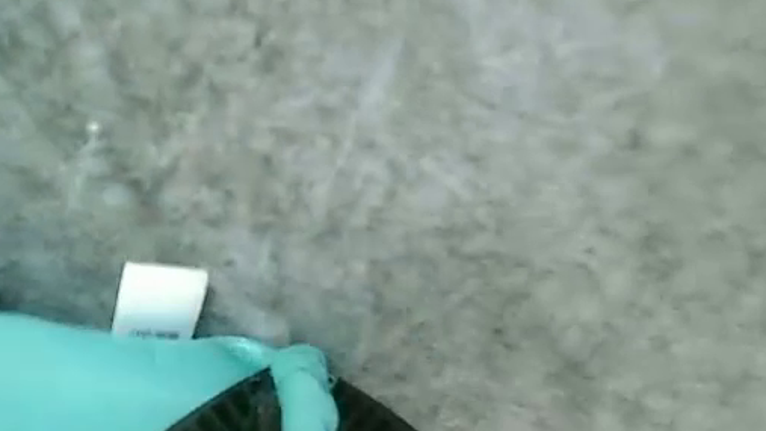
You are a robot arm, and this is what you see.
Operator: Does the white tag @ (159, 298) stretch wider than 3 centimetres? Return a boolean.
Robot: false
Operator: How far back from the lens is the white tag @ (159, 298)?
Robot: 11.7 centimetres
